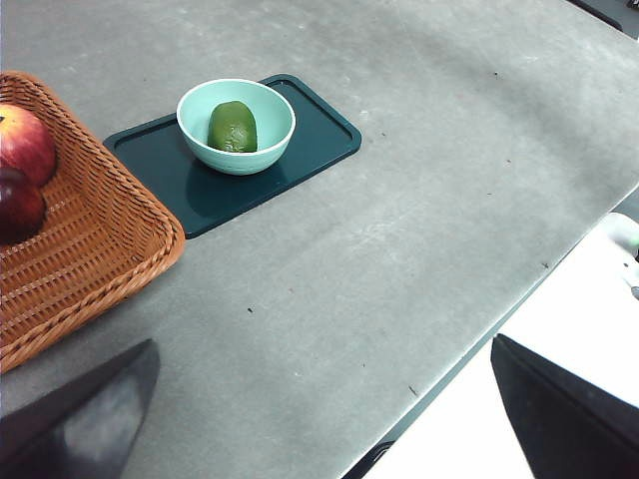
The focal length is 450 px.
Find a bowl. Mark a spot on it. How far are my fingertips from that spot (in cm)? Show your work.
Where the fingertips would meet: at (330, 348), depth ≈ 12.3 cm
Bowl: at (238, 164), depth ≈ 46.7 cm
Ahead = object depth − fingertip depth = 46.7 − 12.3 = 34.4 cm
Right of the fingertips ≈ -9.3 cm
Down from the fingertips ≈ -10.8 cm
Total distance = √(ahead² + right² + down²) = √(34.4² + (-9.3)² + (-10.8)²) = 37.2 cm
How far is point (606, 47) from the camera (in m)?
0.828
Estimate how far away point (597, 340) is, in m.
0.453
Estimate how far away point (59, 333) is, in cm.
31.8
